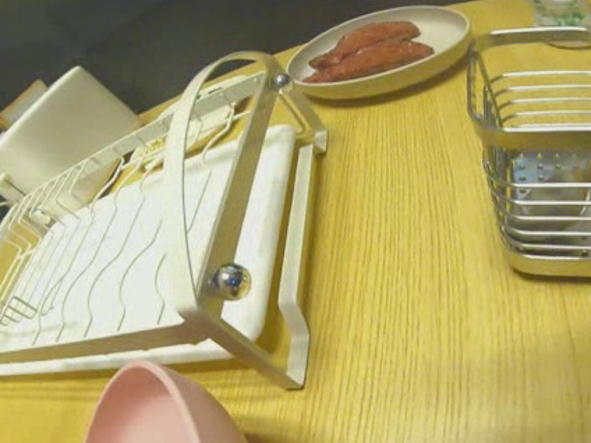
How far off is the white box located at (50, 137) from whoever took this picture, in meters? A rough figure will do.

Its depth is about 0.49 m.

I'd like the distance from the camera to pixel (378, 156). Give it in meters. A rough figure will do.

Maybe 0.33 m.

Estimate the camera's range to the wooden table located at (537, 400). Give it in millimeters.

Approximately 157 mm.

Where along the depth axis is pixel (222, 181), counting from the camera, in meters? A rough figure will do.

It's about 0.39 m away.

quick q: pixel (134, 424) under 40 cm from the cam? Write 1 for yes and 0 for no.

1

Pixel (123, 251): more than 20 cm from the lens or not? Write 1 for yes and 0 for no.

1

